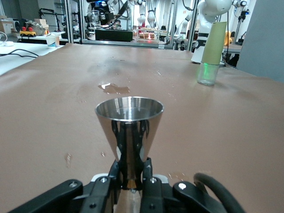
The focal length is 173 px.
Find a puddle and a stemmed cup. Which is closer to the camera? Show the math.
Puddle: at (113, 87), depth ≈ 58.8 cm
Stemmed cup: at (129, 129), depth ≈ 10.8 cm
Comparison: 10.8 < 58.8
Closer: stemmed cup
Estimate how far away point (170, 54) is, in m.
1.450
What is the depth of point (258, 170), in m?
0.279
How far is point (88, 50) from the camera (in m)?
1.320
